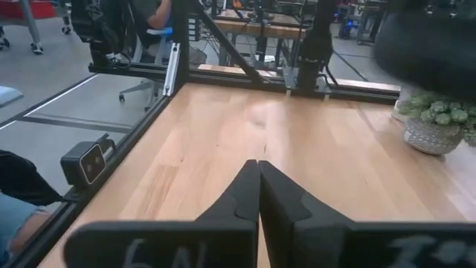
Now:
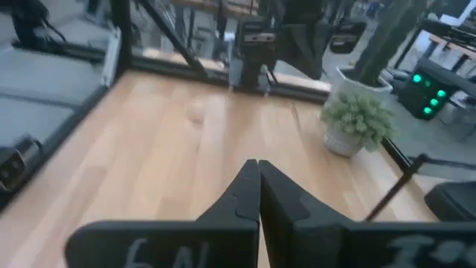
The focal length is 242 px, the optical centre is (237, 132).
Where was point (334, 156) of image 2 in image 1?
[421, 155]
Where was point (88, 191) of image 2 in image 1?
[161, 188]
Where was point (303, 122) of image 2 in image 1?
[374, 122]
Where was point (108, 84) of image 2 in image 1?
[169, 94]
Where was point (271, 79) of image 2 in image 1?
[330, 81]
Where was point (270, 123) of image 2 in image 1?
[337, 123]
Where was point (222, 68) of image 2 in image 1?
[275, 76]
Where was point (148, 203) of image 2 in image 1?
hidden
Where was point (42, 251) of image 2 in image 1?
hidden
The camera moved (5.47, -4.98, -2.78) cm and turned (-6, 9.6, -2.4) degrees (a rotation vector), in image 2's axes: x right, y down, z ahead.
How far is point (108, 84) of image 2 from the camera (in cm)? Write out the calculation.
Same point in image 1: (169, 94)
Lens distortion: small
Without the rotation = (169, 94) rotated by (6, -9.6, 2.4) degrees = (123, 60)
Disparity in y = 60 - 84 = -24 px
Pixels from centre = 60 - 132 = -72 px
Depth = (focal length * move down - pixels from centre * move ahead) / disparity = (242 * (-4.98) - (-72) * (-2.78)) / (-24) = (-1205.16 - 200.16) / (-24) = -1405.32 / (-24) = 58.6 cm
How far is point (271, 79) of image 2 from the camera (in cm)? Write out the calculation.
Same point in image 1: (330, 81)
Lens distortion: small
Without the rotation = (330, 81) rotated by (6, -9.6, 2.4) degrees = (290, 60)
Disparity in x = 290 - 271 = 19 px
Pixels from centre = 290 - 237 = 53 px
Depth = (focal length * move right - pixels from centre * move ahead) / disparity = (242 * 5.47 - 53 * (-2.78)) / 19 = (1323.74 - (-147.34)) / 19 = 1471.08 / 19 = 77.4 cm
